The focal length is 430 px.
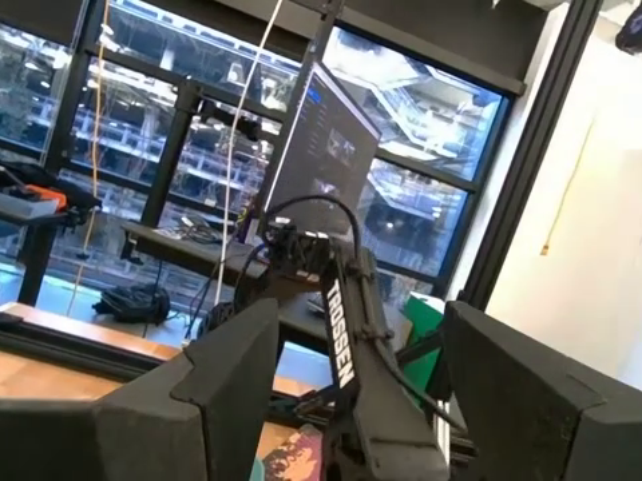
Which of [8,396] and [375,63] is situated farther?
[375,63]

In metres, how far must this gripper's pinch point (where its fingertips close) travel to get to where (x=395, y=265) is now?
3.59

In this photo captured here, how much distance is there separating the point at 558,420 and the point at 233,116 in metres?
1.25

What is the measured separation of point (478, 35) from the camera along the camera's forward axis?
11.268ft

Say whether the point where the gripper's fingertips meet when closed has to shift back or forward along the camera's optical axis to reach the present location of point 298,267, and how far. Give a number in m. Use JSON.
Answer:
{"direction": "forward", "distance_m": 0.356}

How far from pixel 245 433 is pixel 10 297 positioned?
3.27 metres

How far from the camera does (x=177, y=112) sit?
119.5 centimetres

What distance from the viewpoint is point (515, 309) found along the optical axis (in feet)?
9.75

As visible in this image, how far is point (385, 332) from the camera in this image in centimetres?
38.9

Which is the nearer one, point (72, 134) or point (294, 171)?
point (294, 171)

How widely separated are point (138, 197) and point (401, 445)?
338.9cm

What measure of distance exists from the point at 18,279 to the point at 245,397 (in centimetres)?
354.8

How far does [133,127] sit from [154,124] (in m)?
0.16

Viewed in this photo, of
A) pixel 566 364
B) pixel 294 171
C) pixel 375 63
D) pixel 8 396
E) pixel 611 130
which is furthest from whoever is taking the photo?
pixel 375 63

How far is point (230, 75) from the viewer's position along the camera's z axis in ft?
10.90

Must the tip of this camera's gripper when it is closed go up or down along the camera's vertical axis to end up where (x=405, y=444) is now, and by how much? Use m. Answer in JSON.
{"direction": "down", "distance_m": 0.126}

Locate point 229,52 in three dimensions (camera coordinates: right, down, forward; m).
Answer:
(-0.697, -1.433, 3.303)

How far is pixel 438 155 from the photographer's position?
3.60 m

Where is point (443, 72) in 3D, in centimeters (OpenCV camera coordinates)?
(100.1, -137.1, 352.9)

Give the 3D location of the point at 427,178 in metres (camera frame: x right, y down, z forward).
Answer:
(0.886, -0.516, 3.601)

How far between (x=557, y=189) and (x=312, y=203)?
96.73 inches

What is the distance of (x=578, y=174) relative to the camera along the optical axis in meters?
2.94

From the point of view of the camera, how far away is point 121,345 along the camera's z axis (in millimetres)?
748

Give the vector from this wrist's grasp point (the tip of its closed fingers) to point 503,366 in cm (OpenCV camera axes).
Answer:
(2.1, 0.2, -3.5)

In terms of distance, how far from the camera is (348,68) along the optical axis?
136.61 inches

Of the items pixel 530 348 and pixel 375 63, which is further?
pixel 375 63

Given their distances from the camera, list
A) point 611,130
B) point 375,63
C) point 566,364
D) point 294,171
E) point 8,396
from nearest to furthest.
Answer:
point 566,364 → point 8,396 → point 294,171 → point 611,130 → point 375,63
